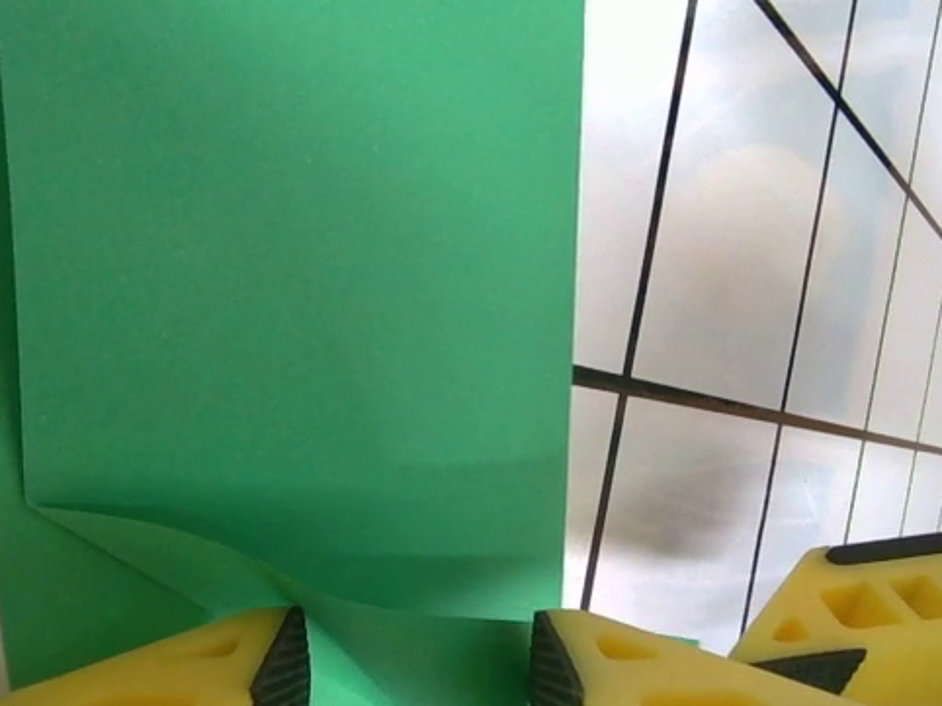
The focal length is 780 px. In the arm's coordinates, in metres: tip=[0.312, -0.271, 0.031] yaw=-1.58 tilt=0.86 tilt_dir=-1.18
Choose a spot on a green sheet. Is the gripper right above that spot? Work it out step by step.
Green sheet: at (262, 290)
Where the gripper would land: (359, 614)
Gap right in the picture: about -0.007 m
Gap up in the picture: about 0.042 m
Picture right, in the arm's axes = (cos(yaw), sin(yaw)) = (cos(-1.58), sin(-1.58)) = (-0.009, -1.000)
Picture up, in the arm's axes = (-sin(yaw), cos(yaw)) = (1.000, -0.009)
Move = gap right * picture right + gap up * picture up = -0.007 * (-0.009, -1.000) + 0.042 * (1.000, -0.009) = (0.042, 0.007) m
Target = tip + move = (0.312, -0.271) + (0.042, 0.007) = (0.354, -0.264) m
Length of the move = sqrt(0.042^2 + 0.007^2) = 0.043 m
Lined up (within 0.02 m)? 0.043 >= 0.02, so no
